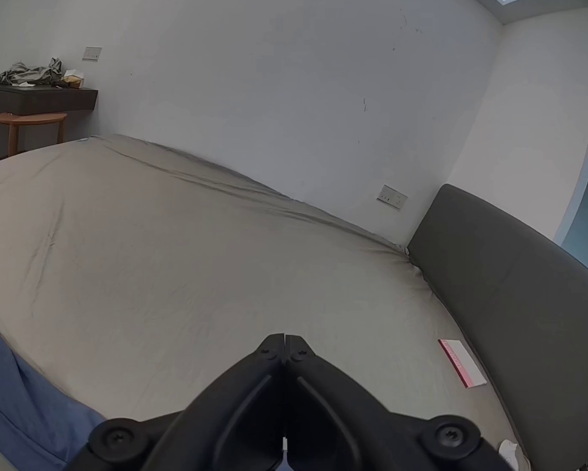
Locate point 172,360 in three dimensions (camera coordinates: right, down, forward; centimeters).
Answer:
(-19.1, 19.9, 31.8)

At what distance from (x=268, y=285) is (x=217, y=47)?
126.1cm

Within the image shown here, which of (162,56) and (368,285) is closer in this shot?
(368,285)

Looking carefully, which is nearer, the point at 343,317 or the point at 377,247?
the point at 343,317

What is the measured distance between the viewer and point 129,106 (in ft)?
3.660

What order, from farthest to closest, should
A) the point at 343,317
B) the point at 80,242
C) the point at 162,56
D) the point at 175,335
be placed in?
the point at 162,56 > the point at 343,317 > the point at 80,242 > the point at 175,335

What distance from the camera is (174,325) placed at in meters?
0.377

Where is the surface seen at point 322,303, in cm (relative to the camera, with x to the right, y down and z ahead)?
(7.8, 18.2, 63.1)

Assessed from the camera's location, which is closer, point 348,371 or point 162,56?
point 348,371

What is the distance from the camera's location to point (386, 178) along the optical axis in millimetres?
1329

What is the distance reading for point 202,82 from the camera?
1.093 meters

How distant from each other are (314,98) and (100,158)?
3.564 feet

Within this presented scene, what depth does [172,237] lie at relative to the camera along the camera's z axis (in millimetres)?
594

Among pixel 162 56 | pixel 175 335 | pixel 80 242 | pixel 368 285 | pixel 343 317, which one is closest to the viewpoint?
pixel 175 335

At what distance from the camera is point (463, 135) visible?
119.8 centimetres

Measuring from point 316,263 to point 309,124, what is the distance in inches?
31.17

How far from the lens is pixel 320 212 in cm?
135.2

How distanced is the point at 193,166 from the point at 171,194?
402 mm

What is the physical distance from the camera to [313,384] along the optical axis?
7.3 cm

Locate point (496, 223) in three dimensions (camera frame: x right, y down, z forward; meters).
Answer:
(0.887, -0.054, 0.819)

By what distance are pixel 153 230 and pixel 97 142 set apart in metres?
0.896

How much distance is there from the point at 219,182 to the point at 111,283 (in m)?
0.796

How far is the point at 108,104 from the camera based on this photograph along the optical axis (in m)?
1.097
